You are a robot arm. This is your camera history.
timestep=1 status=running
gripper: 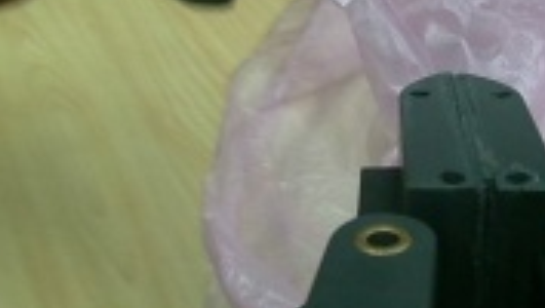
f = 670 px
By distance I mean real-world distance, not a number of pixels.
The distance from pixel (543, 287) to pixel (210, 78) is 428 millimeters.
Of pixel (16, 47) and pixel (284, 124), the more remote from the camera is pixel (16, 47).
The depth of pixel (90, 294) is 361 millimeters.
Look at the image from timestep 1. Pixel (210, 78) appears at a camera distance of 493 millimeters.
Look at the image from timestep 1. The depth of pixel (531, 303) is 78 millimeters.
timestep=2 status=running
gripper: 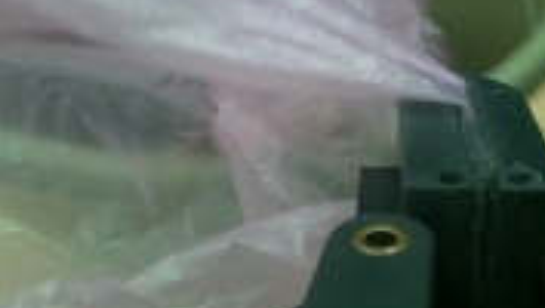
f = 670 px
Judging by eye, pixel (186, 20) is 140 millimeters from the camera.
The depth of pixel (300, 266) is 123 millimeters.
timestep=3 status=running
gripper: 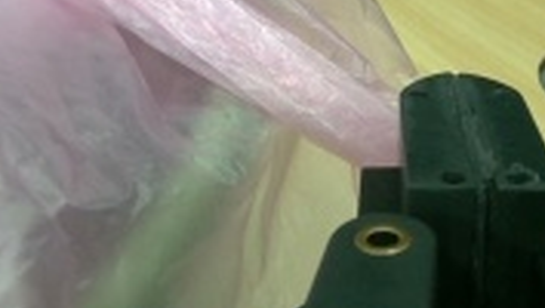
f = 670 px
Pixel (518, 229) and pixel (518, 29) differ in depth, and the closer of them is pixel (518, 229).
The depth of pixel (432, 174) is 84 millimeters.
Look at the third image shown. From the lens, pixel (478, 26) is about 391 millimeters away.
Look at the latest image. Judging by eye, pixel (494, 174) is 83 millimeters from the camera.
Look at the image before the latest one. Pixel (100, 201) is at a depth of 159 millimeters.
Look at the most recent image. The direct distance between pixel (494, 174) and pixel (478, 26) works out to 333 millimeters.
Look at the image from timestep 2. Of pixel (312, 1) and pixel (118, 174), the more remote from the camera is pixel (118, 174).
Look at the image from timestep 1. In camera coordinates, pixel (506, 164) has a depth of 80 millimeters.
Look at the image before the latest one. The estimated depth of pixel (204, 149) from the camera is 149 millimeters.
